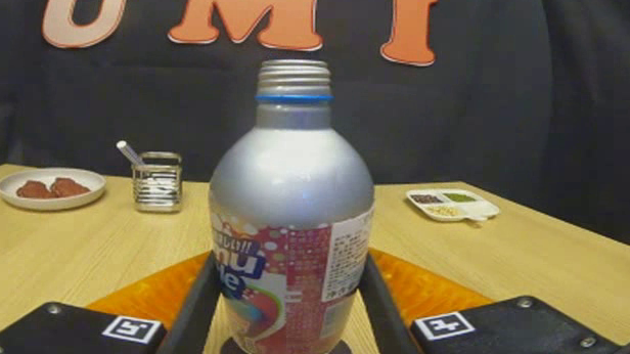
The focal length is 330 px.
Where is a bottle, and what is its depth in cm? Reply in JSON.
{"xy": [290, 179], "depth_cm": 10.5}
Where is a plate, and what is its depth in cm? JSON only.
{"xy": [45, 174], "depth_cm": 53.4}
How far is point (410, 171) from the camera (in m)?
0.732
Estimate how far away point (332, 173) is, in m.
0.108
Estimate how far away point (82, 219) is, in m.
0.409
